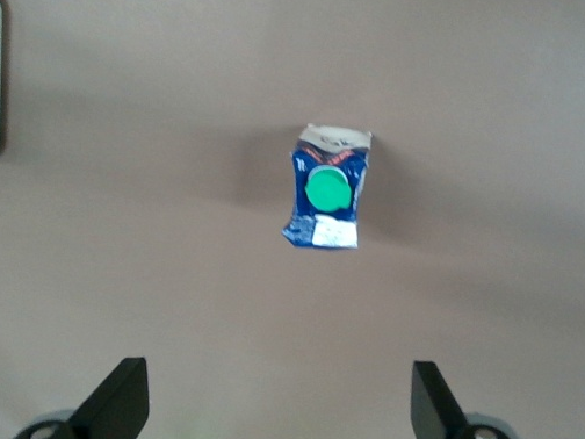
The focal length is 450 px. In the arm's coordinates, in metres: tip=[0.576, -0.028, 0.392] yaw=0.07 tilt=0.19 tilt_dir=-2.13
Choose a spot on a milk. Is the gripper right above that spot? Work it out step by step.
Milk: at (329, 201)
Going straight down, the gripper lands at: (325, 218)
Error right in the picture ≈ 0.004 m
Error up in the picture ≈ 0.015 m
Picture right, in the arm's axes = (cos(yaw), sin(yaw)) = (cos(0.07), sin(0.07)) = (0.998, 0.070)
Picture up, in the arm's axes = (-sin(yaw), cos(yaw)) = (-0.070, 0.998)
Move = error right × picture right + error up × picture up = 0.004 × (0.998, 0.070) + 0.015 × (-0.070, 0.998) = (0.003, 0.015) m
New position = tip + move = (0.576, -0.028) + (0.003, 0.015) = (0.579, -0.013) m
Length of the move = √(0.003² + 0.015²) = 0.015 m
Lined up (within 0.02 m)? 0.015 < 0.02, so yes
